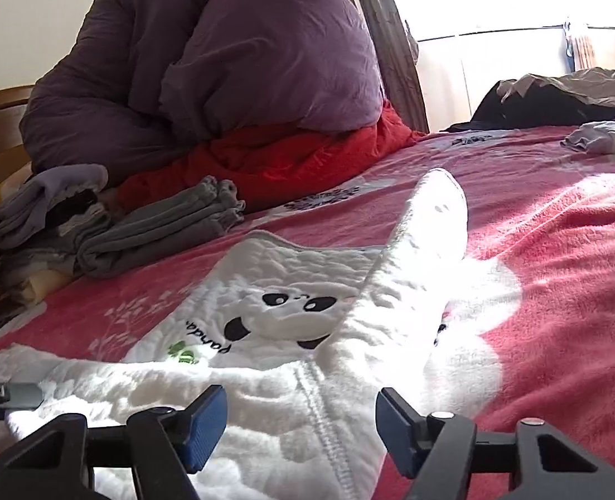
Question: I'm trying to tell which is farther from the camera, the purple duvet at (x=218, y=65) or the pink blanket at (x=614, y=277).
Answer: the purple duvet

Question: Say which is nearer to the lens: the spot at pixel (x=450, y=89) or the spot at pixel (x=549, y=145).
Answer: the spot at pixel (x=549, y=145)

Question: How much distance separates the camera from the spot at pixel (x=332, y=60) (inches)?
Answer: approximately 28.2 in

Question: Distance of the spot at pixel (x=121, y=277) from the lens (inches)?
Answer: approximately 21.2 in

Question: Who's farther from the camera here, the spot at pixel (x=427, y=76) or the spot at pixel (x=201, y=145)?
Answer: the spot at pixel (x=427, y=76)

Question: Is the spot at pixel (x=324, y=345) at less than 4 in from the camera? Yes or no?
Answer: no

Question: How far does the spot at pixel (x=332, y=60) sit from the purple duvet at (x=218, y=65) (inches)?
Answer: approximately 8.1 in

